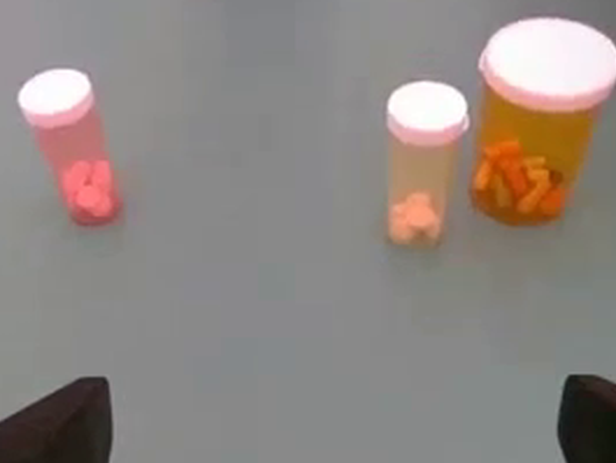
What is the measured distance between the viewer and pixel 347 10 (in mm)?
405

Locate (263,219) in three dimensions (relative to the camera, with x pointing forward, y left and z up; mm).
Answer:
(306, 19, 4)

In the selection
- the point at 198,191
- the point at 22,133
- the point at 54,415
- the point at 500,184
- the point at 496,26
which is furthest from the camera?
the point at 496,26

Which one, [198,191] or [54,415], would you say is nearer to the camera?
[54,415]

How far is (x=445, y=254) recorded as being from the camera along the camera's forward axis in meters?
0.291

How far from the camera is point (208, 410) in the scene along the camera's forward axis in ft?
0.815

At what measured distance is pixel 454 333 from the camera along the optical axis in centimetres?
26.7

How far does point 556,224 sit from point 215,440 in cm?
15.7

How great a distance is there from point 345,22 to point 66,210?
7.04 inches

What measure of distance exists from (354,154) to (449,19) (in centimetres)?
11.3

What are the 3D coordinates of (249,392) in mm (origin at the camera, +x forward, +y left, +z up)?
(253, 20, -55)

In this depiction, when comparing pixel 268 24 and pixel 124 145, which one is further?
pixel 268 24

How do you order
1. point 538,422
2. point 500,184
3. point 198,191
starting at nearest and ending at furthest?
point 538,422 → point 500,184 → point 198,191

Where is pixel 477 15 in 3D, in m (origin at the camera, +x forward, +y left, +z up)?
(0.397, -0.086, 0.110)

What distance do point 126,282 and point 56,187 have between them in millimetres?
67

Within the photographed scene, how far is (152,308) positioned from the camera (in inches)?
10.93

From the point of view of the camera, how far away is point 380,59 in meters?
0.376

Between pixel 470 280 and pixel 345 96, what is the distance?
0.390ft

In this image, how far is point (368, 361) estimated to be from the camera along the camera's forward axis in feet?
0.852

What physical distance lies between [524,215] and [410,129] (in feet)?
0.232

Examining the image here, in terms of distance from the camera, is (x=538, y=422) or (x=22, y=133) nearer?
(x=538, y=422)

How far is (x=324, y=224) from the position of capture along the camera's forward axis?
0.304 m

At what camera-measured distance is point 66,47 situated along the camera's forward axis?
1.288 feet
